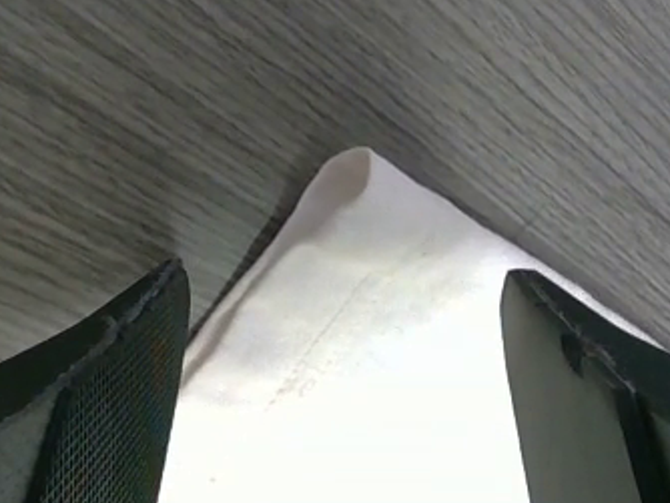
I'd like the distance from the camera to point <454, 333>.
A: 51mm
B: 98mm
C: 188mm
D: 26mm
C
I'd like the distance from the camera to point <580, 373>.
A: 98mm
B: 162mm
A
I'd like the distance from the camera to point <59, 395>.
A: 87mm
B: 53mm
A
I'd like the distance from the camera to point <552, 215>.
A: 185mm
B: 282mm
A
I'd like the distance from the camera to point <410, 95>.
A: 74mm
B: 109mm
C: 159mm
C
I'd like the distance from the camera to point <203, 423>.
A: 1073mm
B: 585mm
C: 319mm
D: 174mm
D
